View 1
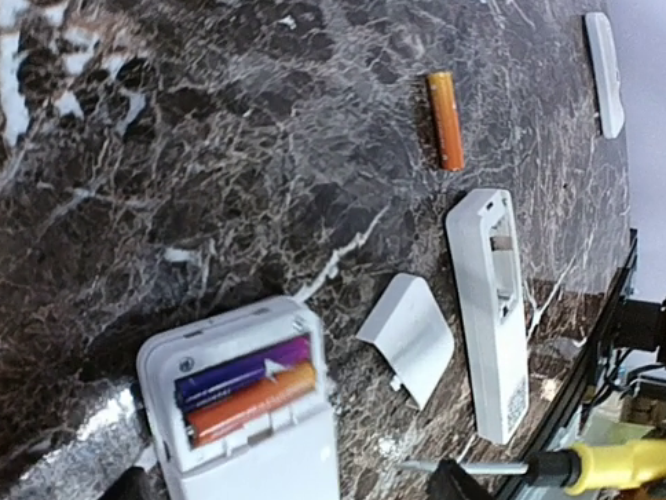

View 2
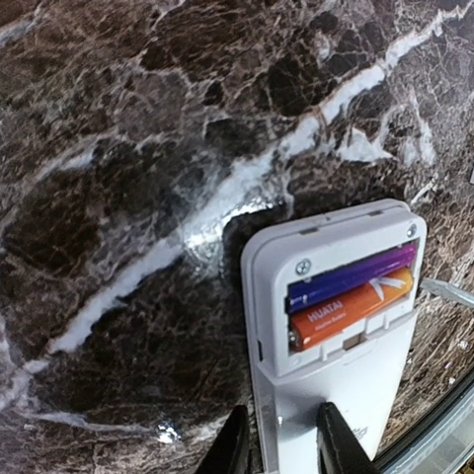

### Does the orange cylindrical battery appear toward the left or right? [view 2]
right

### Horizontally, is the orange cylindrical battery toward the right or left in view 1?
left

